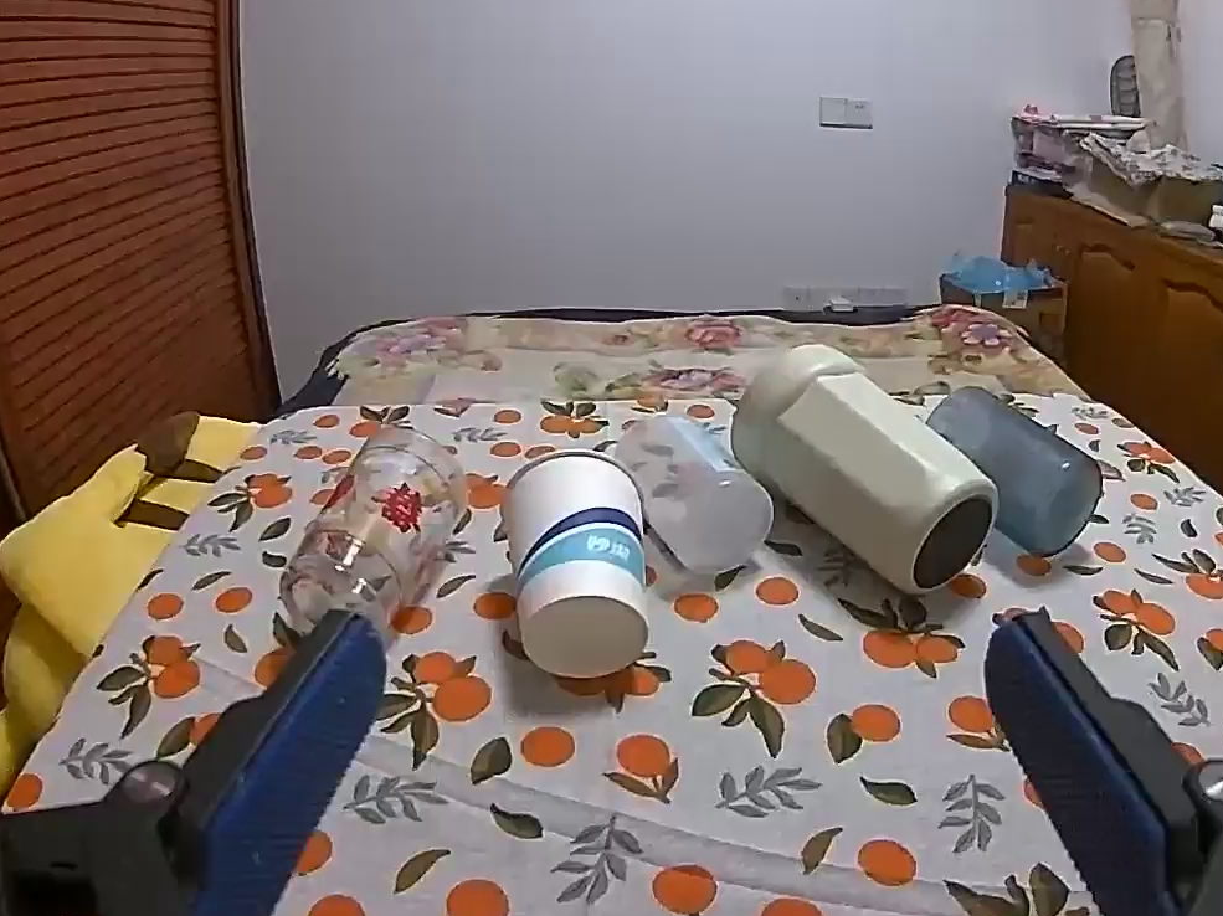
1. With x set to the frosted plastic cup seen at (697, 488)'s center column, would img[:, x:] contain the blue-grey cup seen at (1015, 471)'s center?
yes
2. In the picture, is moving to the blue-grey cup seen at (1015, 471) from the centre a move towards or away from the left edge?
away from
